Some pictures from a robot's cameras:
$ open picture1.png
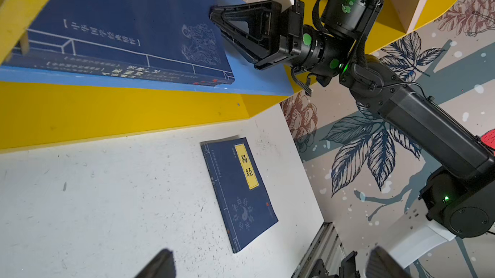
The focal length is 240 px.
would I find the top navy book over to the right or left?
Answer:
Left
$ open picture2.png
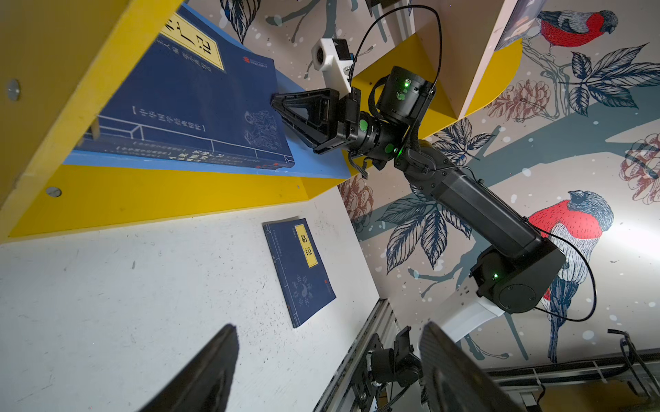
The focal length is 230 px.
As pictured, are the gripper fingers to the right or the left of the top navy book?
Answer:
Right
